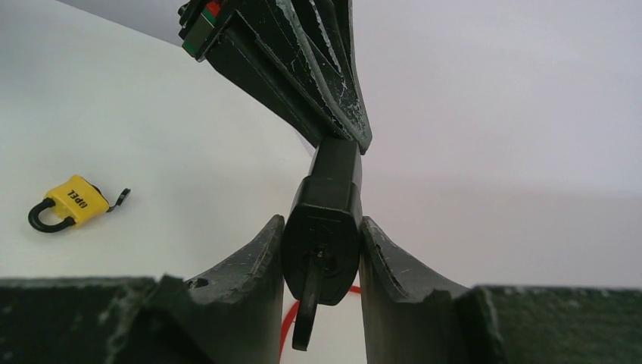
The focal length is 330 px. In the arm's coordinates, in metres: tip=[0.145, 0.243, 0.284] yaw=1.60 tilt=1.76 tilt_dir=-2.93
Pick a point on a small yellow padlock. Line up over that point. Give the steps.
Small yellow padlock: at (76, 201)
Spot straight below the gripper: (322, 221)
Gap right in the picture ≈ -0.116 m
Gap up in the picture ≈ 0.150 m
Picture right, in the arm's axes = (cos(yaw), sin(yaw)) = (cos(1.60), sin(1.60)) = (-0.029, 1.000)
Picture up, in the arm's axes = (-sin(yaw), cos(yaw)) = (-1.000, -0.029)
Move = gap right · picture right + gap up · picture up = -0.116 · (-0.029, 1.000) + 0.150 · (-1.000, -0.029) = (-0.147, -0.120) m
Goal = tip + move = (0.145, 0.243) + (-0.147, -0.120) = (-0.002, 0.123) m
Distance to move = √((-0.147)² + (-0.120)²) = 0.190 m
Lined up to begin with (within 0.02 m)? 0.190 ≥ 0.02, so no
